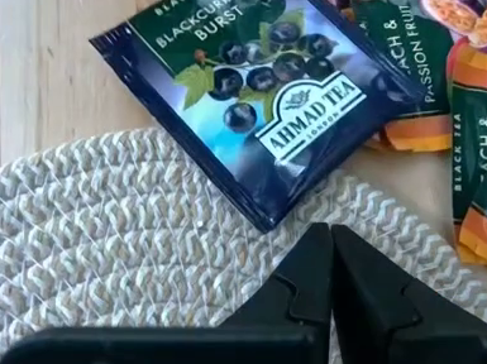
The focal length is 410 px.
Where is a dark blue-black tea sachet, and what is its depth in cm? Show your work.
Location: (263, 78)
Endpoints: (177, 140), (329, 4)
Apparent size = sqrt((329 - 177)^2 + (140 - 4)^2) = 204 px
True size: about 6.1 cm
Depth = focal length * true size / apparent size = 410 * 6.1 / 204 = 12.3 cm
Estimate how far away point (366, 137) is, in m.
0.11
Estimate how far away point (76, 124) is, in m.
0.12
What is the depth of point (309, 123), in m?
0.11
